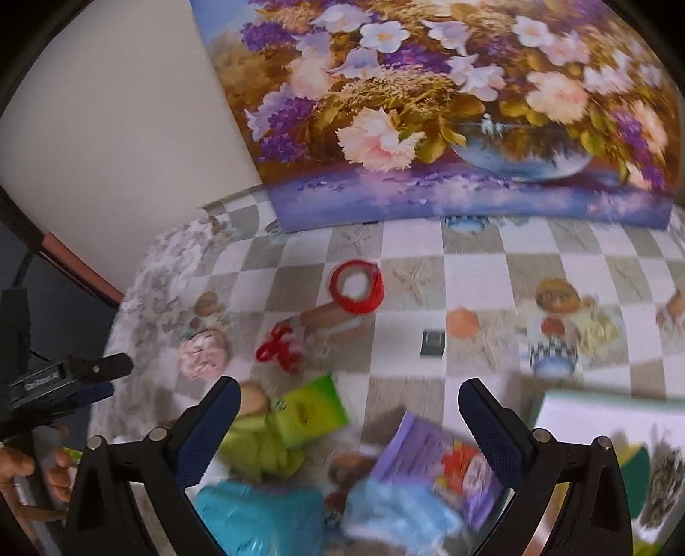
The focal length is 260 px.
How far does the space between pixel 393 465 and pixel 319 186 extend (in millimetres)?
285

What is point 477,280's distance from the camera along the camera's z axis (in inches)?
9.01

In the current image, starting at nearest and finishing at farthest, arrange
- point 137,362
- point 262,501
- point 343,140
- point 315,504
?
point 262,501
point 315,504
point 343,140
point 137,362

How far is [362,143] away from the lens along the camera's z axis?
0.234m

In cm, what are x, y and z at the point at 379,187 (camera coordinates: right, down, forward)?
(3.6, -12.5, 26.9)

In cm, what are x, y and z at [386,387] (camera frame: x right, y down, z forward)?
(3.3, 7.3, 21.4)

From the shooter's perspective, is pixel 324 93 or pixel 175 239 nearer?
pixel 324 93

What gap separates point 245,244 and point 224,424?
0.334 metres

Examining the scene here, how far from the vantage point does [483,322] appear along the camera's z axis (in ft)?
0.688

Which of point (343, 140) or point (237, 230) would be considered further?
point (237, 230)

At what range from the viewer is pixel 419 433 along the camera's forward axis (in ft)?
0.572

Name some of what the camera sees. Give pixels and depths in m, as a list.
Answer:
- purple packet (436, 461): 0.148 m

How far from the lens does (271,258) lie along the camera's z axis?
336 mm

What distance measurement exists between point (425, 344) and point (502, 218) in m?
0.172

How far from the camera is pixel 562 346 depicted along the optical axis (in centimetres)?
17.2

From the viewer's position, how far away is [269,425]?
0.208m

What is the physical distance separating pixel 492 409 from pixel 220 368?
26.1 centimetres

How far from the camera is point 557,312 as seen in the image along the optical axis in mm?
185
